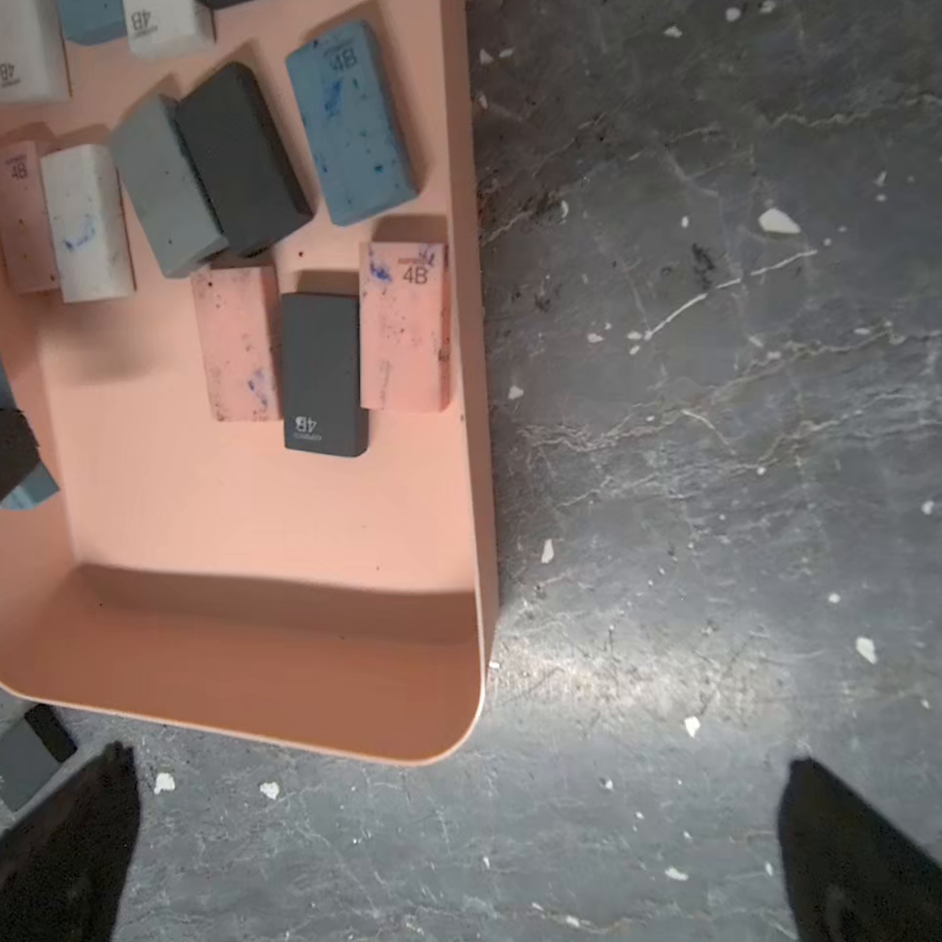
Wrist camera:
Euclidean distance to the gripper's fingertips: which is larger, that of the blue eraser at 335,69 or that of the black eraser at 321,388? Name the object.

The blue eraser.

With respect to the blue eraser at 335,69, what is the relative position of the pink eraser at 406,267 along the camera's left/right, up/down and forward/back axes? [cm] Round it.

Right: 2 cm, down: 5 cm, forward: 0 cm.

